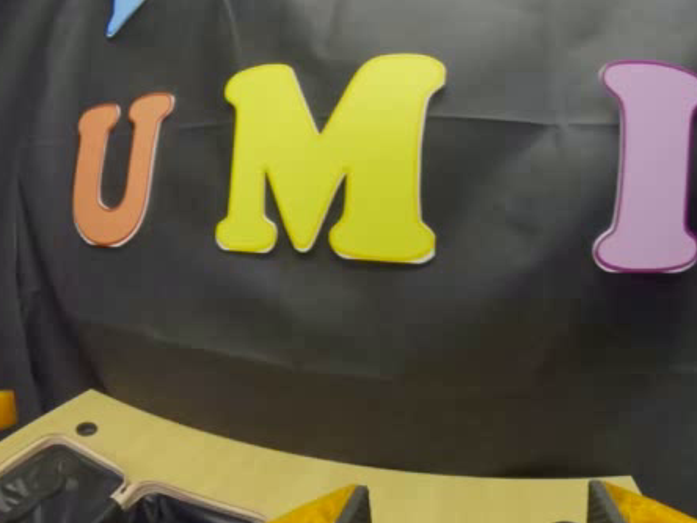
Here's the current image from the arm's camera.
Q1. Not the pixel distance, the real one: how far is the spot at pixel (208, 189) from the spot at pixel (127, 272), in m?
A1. 0.243 m.

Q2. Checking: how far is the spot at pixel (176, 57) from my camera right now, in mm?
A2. 826 mm.

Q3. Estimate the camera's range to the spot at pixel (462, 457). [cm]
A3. 76.3 cm.

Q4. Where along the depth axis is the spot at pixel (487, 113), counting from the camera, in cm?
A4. 68.3 cm.

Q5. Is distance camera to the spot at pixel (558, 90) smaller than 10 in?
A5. No.

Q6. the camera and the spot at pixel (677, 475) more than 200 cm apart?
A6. No.

